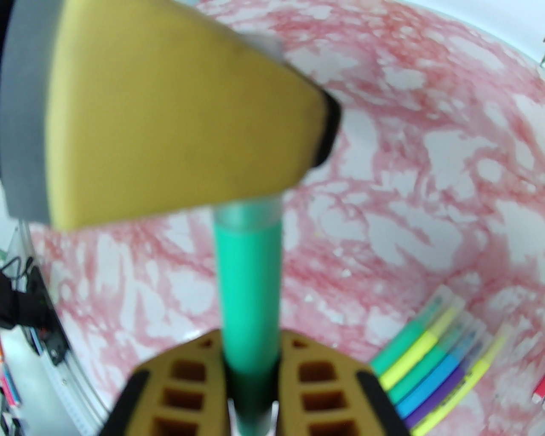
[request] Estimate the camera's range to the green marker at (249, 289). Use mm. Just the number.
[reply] 56
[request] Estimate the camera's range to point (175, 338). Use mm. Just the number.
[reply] 253
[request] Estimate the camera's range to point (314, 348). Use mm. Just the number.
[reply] 72
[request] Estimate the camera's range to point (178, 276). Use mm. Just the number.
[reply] 276
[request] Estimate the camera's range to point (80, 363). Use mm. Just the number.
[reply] 292
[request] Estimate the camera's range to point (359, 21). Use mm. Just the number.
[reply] 307
